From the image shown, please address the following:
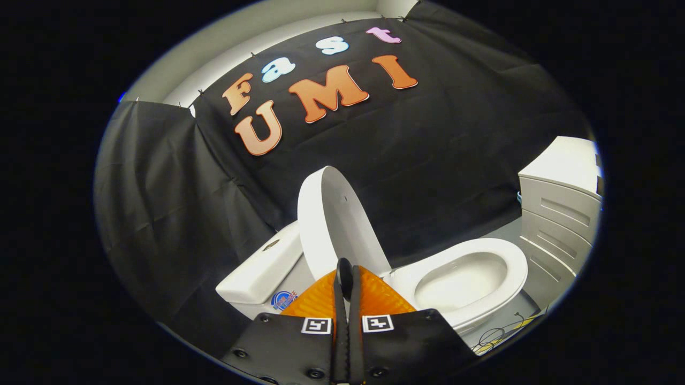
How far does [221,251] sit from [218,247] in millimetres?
32

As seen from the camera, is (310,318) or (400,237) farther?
(400,237)

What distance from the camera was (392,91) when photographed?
0.743 m

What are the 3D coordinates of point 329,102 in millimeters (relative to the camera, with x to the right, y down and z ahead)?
(-100, -594, 803)

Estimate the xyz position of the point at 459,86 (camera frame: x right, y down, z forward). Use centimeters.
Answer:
(66.7, -77.5, 66.6)

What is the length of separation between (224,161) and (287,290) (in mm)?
1090

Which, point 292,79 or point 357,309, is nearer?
point 357,309

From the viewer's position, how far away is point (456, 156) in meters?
0.817

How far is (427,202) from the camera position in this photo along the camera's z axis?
0.922m

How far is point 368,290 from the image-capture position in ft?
0.347

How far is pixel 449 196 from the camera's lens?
0.893 metres

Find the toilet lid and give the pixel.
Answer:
[334, 224]

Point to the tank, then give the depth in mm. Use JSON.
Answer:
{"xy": [265, 270], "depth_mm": 276}

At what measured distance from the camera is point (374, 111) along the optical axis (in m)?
0.796

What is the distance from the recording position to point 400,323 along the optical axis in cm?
6.2

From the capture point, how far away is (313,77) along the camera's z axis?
2.473 feet

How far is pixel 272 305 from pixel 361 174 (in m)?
0.800

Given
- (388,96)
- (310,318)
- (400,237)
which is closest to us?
(310,318)

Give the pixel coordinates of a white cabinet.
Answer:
(559, 209)

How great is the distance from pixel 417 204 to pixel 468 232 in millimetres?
459

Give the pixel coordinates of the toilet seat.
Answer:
(471, 278)
